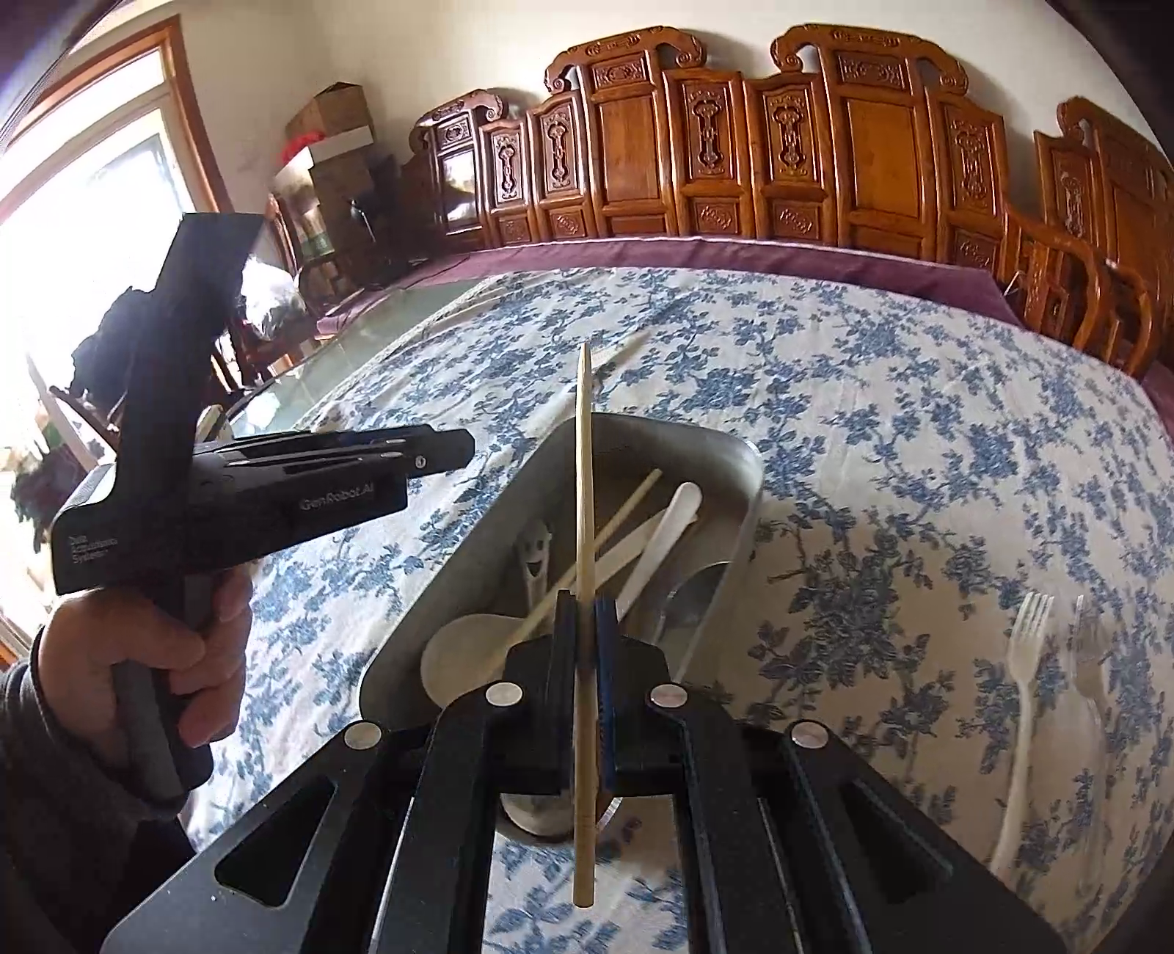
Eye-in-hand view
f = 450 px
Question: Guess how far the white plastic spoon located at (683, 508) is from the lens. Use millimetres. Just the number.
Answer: 237

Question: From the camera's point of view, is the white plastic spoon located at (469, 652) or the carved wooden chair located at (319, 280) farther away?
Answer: carved wooden chair

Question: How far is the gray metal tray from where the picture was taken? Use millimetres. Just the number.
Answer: 226

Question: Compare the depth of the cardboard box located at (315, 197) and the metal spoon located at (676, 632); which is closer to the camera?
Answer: metal spoon

